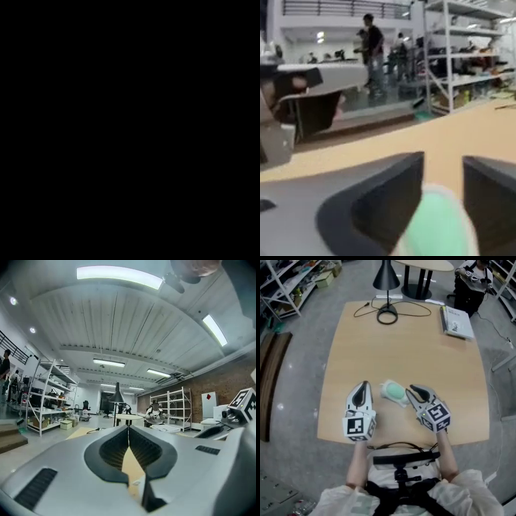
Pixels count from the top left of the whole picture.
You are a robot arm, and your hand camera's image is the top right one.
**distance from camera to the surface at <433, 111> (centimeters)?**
308.4 cm

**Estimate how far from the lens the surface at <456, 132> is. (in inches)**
22.5 in

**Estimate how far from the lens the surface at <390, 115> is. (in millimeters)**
2757 mm

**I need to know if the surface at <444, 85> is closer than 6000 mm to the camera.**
yes

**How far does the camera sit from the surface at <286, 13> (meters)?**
6.744 m

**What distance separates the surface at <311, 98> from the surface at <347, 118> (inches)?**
100.4 in

